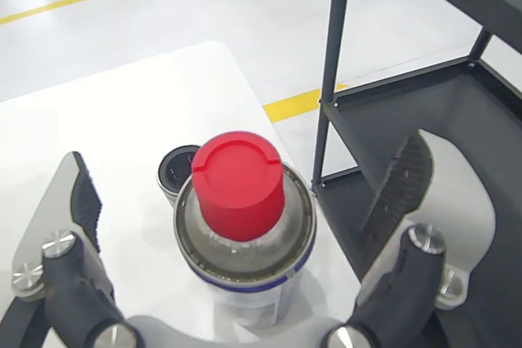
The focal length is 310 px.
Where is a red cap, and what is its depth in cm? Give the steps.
Position in the image: (236, 171)
Opposite edges: (225, 133), (255, 238)
Size in pixels = √((255 - 225)² + (238 - 133)²) = 109 px
Physical size ≈ 4.0 cm
Distance from the camera = focal length × physical size / size in pixels = 310 × 4.0 / 109 = 11.4 cm
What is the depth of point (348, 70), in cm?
129.6
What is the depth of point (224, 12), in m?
1.667
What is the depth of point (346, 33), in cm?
144.8
